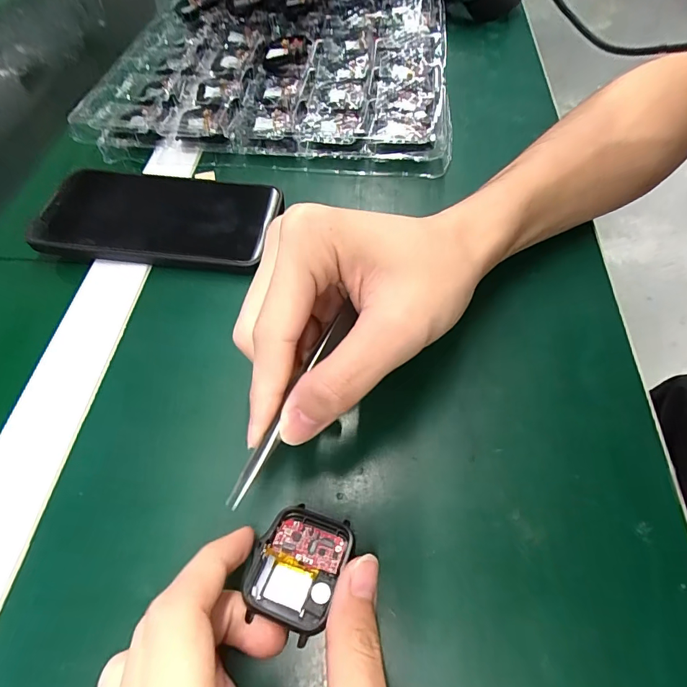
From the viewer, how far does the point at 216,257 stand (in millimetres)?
264

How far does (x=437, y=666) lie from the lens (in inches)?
6.42

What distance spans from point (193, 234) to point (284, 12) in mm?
301

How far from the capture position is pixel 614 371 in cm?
22.6

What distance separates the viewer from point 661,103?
261 millimetres

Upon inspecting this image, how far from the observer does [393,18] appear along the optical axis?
0.414 meters

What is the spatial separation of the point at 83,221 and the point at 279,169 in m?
0.144

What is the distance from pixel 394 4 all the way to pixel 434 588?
52.1 centimetres

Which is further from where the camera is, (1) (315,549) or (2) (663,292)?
(2) (663,292)

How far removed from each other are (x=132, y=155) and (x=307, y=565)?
1.098 ft

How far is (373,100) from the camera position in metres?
0.331

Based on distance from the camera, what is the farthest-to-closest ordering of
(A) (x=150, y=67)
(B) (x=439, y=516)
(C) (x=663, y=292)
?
(C) (x=663, y=292), (A) (x=150, y=67), (B) (x=439, y=516)

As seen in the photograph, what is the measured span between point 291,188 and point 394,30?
0.725 ft

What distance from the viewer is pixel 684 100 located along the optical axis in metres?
0.269

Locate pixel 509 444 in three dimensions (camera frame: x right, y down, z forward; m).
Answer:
(0.084, 0.051, 0.206)

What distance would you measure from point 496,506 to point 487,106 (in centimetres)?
34.4

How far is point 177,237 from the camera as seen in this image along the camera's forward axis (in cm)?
27.2

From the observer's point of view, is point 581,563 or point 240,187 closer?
point 581,563

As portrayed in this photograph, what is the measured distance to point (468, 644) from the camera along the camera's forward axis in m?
0.166

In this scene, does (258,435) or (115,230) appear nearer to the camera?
(258,435)

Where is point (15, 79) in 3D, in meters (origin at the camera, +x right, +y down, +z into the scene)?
(-0.549, -0.443, 0.688)

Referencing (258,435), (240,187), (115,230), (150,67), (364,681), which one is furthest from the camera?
(150,67)

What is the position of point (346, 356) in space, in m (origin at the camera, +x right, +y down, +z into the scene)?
(0.001, 0.005, 0.158)
